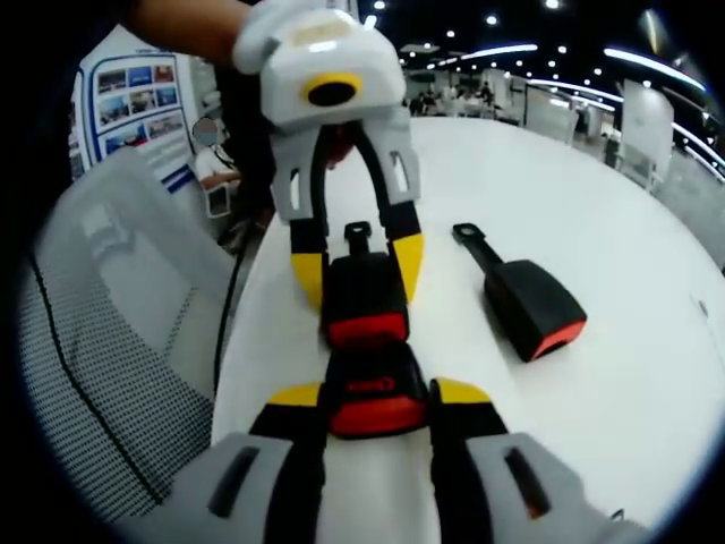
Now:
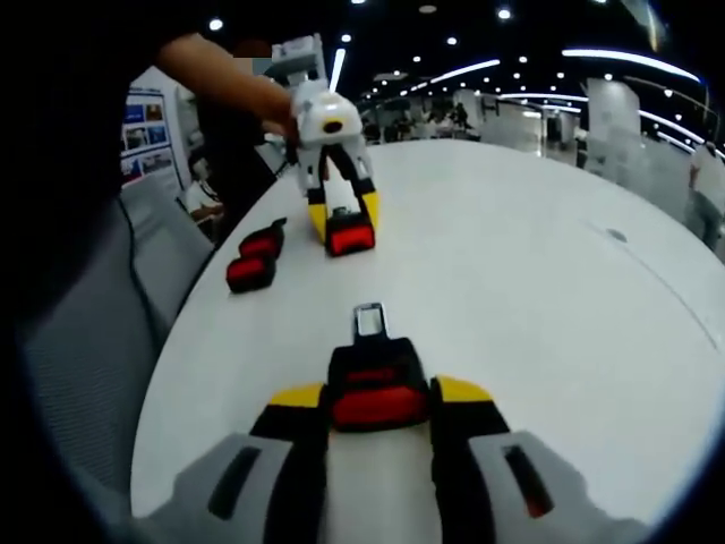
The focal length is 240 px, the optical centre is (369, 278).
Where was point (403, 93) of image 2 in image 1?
[431, 67]
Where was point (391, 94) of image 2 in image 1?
[417, 66]
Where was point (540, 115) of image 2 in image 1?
[568, 105]
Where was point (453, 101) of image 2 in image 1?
[481, 79]
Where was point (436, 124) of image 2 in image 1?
[465, 101]
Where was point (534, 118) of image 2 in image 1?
[561, 107]
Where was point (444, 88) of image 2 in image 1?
[474, 66]
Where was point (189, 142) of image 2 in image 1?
[204, 104]
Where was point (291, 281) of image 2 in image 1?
hidden
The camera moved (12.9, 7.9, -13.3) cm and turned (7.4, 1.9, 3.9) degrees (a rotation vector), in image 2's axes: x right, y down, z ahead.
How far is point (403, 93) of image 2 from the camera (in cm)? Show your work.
In image 1: (431, 67)
Lens distortion: too large to triangulate
Depth by eye ≈ 451.8 cm
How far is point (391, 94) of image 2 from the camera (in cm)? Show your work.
In image 1: (417, 66)
Lens distortion: too large to triangulate
Depth by eye ≈ 454.9 cm
